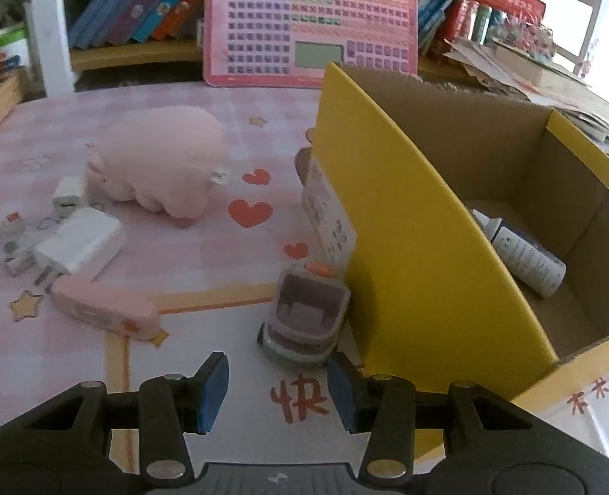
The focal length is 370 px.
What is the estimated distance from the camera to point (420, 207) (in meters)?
0.139

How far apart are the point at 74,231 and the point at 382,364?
20.2cm

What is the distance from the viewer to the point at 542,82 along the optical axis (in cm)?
44.2

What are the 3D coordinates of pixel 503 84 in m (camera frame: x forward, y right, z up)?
(0.439, 0.284, 0.232)

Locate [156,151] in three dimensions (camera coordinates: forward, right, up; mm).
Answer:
(232, -98, 66)

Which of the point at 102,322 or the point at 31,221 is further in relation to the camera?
the point at 31,221

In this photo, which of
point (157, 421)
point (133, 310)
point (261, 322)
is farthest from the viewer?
point (261, 322)

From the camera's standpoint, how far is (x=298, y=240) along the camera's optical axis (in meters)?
0.270

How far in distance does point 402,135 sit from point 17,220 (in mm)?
268

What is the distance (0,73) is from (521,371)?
0.658 meters

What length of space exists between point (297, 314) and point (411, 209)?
0.264 feet

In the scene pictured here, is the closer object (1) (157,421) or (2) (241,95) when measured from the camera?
(1) (157,421)

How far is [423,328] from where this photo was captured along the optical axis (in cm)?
13.3

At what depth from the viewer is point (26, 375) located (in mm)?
161

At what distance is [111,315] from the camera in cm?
18.2

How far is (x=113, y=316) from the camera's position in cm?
18.2

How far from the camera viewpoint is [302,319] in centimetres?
19.0

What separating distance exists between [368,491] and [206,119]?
251 millimetres

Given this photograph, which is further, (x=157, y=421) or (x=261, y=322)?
(x=261, y=322)

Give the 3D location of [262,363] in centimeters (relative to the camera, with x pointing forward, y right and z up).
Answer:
(19.7, -2.2, -6.3)

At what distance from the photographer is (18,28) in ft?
1.263

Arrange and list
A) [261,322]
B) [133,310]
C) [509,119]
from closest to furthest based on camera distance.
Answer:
[133,310], [261,322], [509,119]

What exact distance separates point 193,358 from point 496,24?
774 mm
